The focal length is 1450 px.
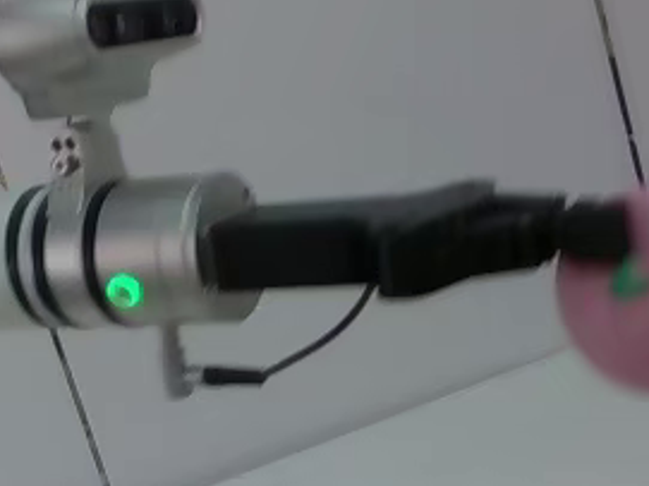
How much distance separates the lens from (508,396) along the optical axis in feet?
3.068

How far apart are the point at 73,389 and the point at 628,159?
394 mm

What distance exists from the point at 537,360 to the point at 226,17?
1.019 feet

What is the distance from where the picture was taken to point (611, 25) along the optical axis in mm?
950

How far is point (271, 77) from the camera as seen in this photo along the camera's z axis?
910 mm

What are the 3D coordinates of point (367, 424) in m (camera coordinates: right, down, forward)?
(0.029, 0.120, 0.955)

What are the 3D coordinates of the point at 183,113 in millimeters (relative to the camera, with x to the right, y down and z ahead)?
(-87, -79, 898)

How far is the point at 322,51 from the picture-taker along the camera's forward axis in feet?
3.008

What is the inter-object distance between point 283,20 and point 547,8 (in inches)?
6.80

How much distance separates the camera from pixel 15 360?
888 millimetres

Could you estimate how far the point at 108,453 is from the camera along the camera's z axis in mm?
911

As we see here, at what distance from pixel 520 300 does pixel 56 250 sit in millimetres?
498

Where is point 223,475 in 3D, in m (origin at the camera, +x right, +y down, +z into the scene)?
(-0.065, 0.151, 0.933)

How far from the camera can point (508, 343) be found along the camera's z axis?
0.975 meters

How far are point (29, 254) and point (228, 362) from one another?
40.4cm

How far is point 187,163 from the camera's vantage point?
35.52 inches

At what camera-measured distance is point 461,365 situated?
969 mm

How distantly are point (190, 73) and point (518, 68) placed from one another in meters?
0.213
